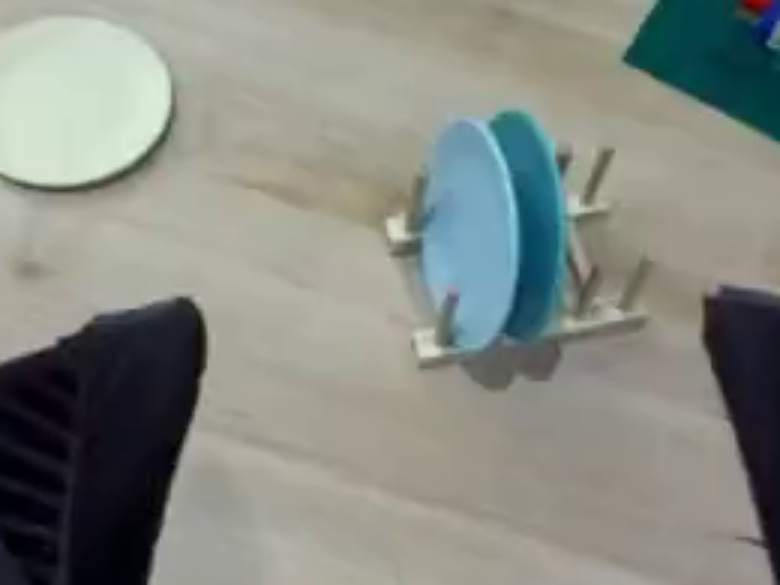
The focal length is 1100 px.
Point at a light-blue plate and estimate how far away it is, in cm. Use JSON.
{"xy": [472, 235], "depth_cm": 52.6}
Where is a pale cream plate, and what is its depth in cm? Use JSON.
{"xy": [64, 97], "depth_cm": 61.7}
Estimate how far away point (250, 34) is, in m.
0.661
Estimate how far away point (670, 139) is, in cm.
66.2
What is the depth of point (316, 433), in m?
0.543
